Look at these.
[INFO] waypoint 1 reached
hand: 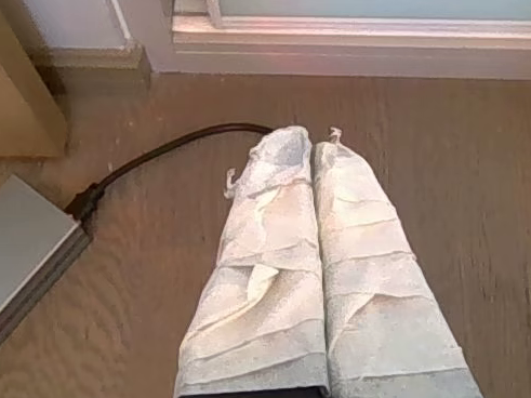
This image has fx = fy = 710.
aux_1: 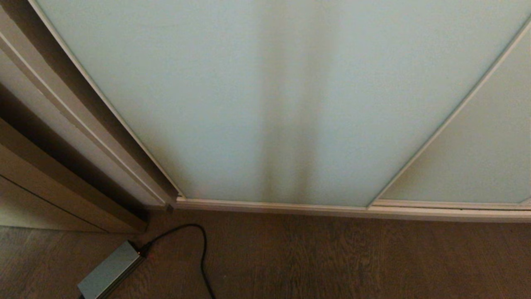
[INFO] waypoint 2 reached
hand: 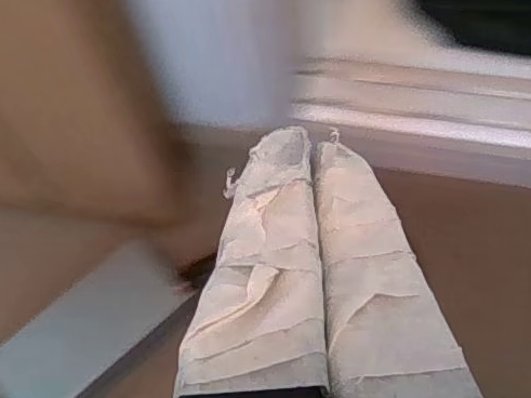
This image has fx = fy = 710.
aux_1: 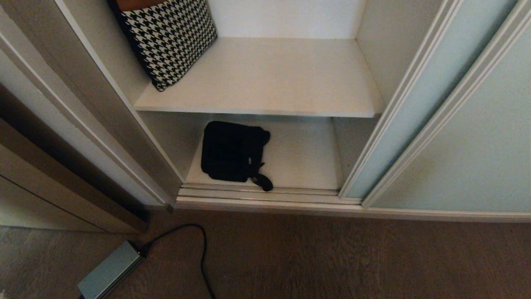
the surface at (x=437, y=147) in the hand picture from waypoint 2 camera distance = 82.1 cm.
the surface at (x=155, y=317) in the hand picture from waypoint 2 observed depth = 74.4 cm.
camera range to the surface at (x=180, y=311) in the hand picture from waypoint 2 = 76.1 cm.
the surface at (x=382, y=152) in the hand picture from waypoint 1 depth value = 80.1 cm.
